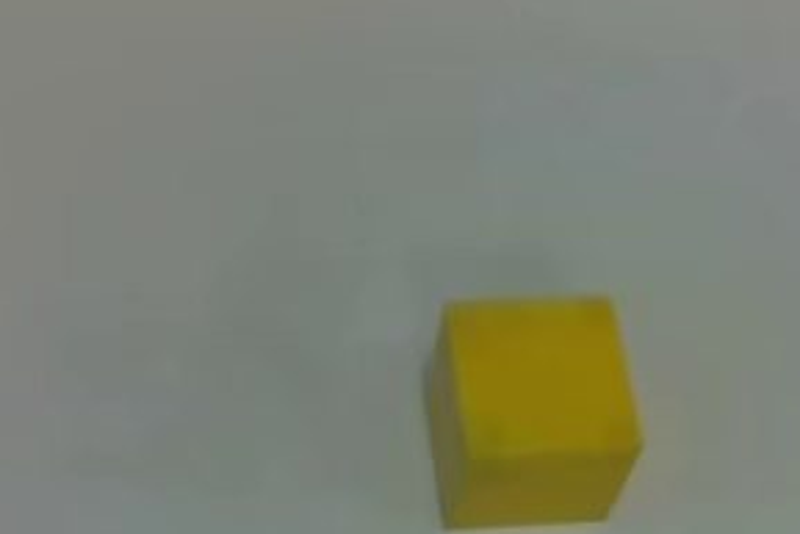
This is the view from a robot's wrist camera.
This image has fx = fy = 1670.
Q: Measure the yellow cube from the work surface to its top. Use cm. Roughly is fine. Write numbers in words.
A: four centimetres
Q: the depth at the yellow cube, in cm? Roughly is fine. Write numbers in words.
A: thirty-six centimetres
